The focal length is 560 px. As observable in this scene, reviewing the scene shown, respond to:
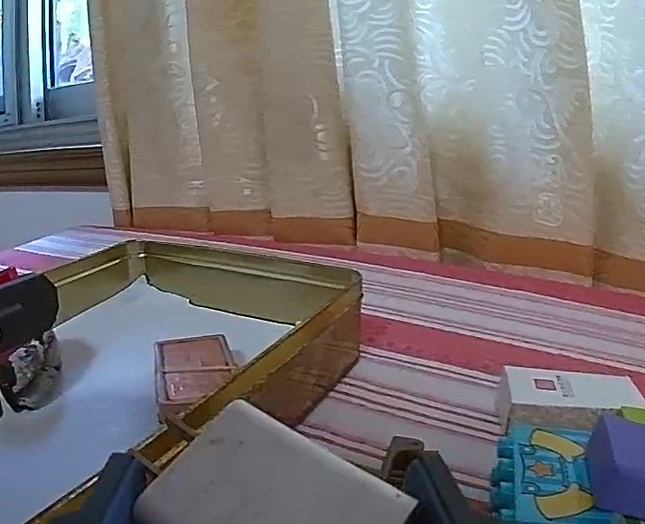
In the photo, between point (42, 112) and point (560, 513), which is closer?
point (560, 513)

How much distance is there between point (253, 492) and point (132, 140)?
0.63m

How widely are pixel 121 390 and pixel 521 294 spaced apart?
34.3 cm

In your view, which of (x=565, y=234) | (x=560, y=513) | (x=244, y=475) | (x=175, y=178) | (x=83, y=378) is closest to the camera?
(x=244, y=475)

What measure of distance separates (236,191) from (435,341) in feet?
1.09

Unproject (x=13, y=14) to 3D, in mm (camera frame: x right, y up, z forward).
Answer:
(-549, 474, 831)

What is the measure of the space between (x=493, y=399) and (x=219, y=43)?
0.46 meters

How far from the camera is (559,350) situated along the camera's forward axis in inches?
14.19

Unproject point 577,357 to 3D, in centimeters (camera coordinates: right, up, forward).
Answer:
(17.8, -6.1, 35.1)

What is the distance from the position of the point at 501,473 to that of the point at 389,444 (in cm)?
7.1

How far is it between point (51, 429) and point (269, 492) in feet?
0.65

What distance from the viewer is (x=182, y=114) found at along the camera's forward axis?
1.981 feet

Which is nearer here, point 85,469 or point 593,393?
point 85,469

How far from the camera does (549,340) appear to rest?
0.38 m

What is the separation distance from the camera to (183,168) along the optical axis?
2.082 feet

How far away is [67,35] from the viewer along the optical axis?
2.911 ft

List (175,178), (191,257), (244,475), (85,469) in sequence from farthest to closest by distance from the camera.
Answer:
(175,178) → (191,257) → (85,469) → (244,475)

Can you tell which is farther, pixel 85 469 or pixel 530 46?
pixel 530 46

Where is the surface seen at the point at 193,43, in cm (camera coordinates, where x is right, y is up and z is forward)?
(-13.6, 24.3, 56.8)

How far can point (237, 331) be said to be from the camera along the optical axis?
367mm

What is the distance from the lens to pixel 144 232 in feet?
2.20

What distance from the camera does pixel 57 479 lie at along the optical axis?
21.0 cm

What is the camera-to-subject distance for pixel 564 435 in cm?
21.0
